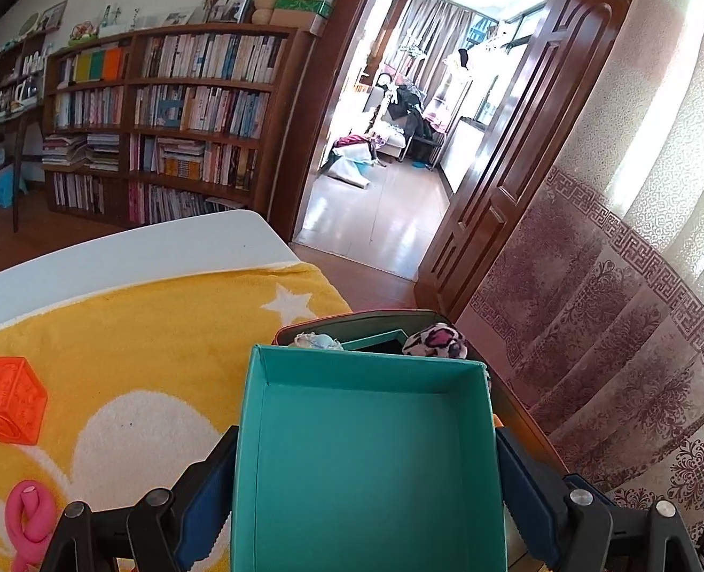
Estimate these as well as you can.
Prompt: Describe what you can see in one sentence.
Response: My gripper is around an open teal box beside a white surface covered with a yellow cloth, with full bookshelves, an open wooden door and a patterned curtain in the background.

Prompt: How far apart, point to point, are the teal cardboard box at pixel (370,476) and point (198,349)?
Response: 23.3 cm

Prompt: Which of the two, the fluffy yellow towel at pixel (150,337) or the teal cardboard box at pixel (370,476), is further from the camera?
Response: The fluffy yellow towel

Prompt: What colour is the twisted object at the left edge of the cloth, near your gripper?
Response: Pink

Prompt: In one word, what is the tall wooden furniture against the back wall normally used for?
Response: Storage

